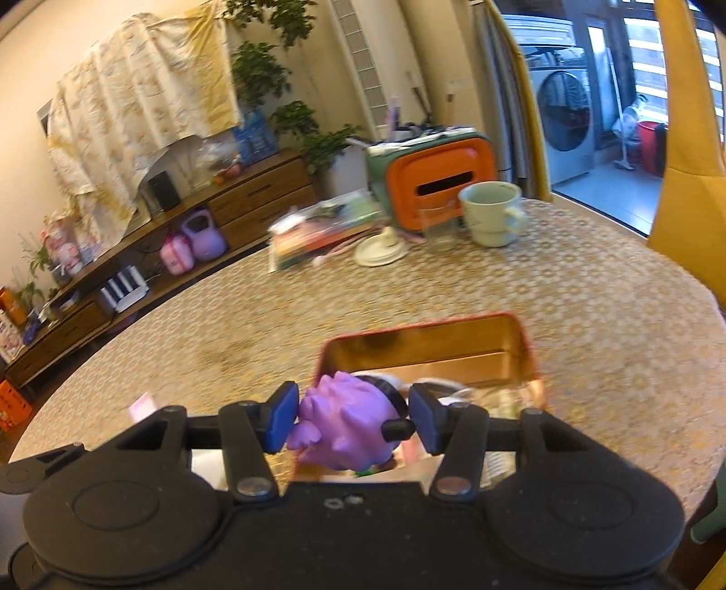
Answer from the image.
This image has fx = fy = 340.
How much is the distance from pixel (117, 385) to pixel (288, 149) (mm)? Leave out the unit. 1556
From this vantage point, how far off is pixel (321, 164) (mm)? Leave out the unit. 1532
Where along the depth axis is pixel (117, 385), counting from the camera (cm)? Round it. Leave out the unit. 49
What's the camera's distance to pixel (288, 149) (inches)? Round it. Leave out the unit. 66
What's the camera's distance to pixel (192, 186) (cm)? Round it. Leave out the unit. 170
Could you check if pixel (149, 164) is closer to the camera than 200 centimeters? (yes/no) yes
